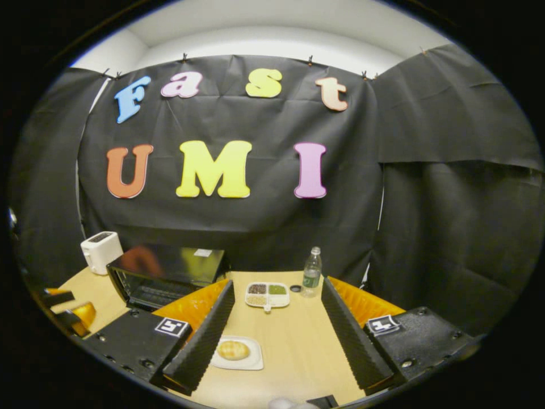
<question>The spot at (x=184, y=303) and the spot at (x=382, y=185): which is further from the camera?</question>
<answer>the spot at (x=382, y=185)</answer>
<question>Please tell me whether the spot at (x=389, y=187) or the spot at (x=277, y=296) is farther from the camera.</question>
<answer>the spot at (x=389, y=187)</answer>
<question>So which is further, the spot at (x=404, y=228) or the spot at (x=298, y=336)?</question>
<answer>the spot at (x=404, y=228)</answer>
